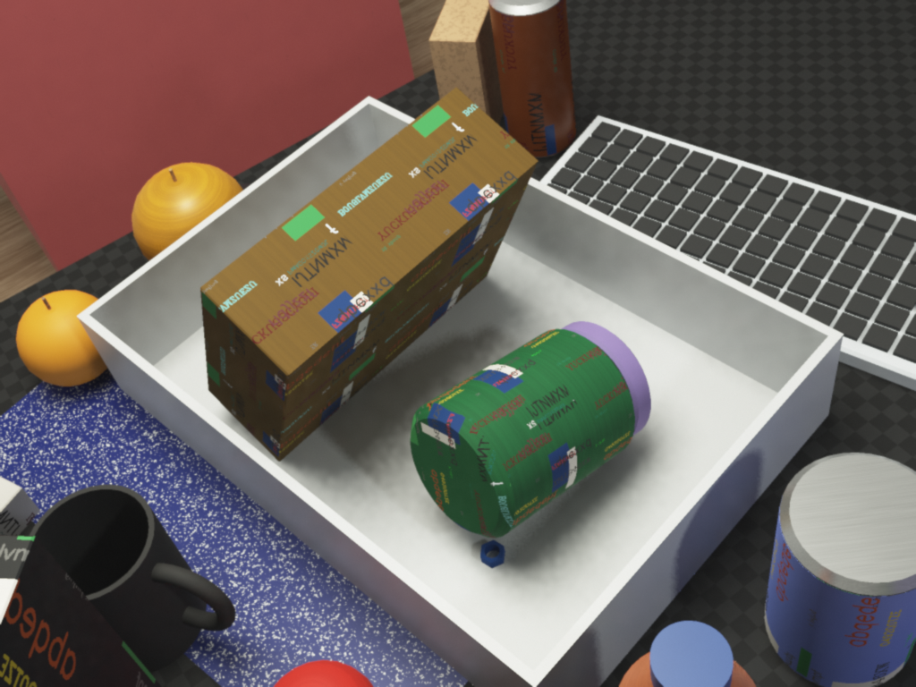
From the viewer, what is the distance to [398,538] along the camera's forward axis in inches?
25.68

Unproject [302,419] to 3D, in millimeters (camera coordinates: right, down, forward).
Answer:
(-92, 45, 662)

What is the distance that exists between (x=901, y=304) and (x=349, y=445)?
35.4cm

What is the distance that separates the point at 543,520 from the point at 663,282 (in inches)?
6.51

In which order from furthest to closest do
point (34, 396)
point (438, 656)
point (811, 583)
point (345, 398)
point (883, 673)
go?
point (34, 396) → point (345, 398) → point (438, 656) → point (883, 673) → point (811, 583)

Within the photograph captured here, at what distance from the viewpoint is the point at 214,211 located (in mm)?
768

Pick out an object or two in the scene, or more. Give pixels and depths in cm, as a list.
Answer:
- box [360,272]: 59.5 cm
- mug [148,593]: 57.9 cm

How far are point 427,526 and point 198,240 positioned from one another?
0.25 meters

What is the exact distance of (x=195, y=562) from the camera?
66.5cm

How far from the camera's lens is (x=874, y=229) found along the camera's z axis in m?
0.74

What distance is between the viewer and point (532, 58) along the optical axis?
2.555 feet

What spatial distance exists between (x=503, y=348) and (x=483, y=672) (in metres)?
0.24

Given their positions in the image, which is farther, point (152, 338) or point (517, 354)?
point (152, 338)

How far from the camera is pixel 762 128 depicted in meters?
0.84

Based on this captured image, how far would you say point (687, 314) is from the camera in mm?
694

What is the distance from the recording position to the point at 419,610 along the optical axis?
569mm

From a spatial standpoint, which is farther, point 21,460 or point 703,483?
point 21,460

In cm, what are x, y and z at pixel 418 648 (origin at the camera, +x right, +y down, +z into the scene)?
(-2.2, 16.6, 61.0)
